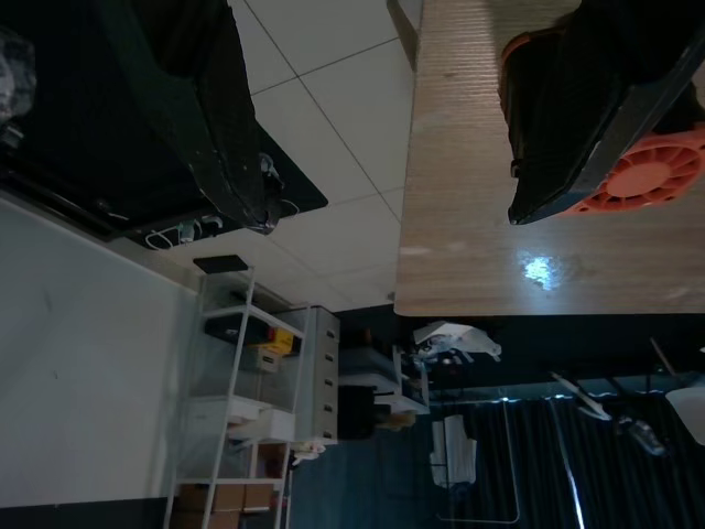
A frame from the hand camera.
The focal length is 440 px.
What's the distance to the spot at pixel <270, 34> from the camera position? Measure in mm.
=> roughly 944 mm
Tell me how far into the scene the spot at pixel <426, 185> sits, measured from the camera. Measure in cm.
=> roughly 33.3 cm
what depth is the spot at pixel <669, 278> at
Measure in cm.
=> roughly 50.1 cm
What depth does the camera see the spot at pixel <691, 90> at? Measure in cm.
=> roughly 17.8 cm
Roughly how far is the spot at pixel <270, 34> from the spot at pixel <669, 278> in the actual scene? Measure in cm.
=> roughly 87.5 cm
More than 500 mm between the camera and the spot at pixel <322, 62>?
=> yes
